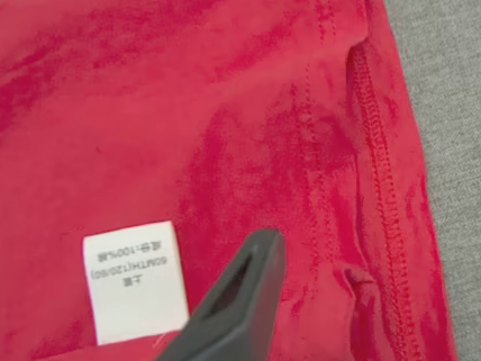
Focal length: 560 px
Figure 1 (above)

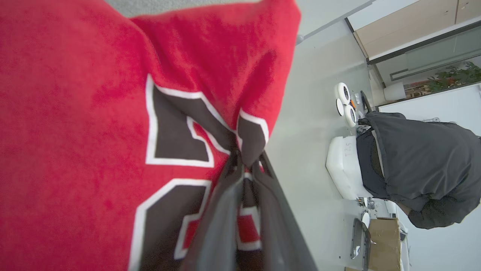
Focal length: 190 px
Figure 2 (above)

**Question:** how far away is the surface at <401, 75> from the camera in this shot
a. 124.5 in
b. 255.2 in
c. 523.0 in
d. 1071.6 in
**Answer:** a.

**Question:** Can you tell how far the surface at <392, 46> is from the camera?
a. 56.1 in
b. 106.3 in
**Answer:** b.

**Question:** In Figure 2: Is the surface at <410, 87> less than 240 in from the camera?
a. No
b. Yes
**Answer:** b.

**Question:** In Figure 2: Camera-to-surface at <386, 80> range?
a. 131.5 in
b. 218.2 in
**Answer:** a.

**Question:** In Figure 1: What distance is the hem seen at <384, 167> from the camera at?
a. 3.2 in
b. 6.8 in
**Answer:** b.

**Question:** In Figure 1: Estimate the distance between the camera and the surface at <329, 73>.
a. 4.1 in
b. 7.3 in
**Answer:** b.

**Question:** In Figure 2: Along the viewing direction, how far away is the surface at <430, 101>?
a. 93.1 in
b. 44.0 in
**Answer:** a.

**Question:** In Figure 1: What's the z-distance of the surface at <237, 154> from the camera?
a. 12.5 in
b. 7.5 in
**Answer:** b.

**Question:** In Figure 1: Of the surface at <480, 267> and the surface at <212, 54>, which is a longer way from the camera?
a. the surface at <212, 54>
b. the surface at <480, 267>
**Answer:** a.

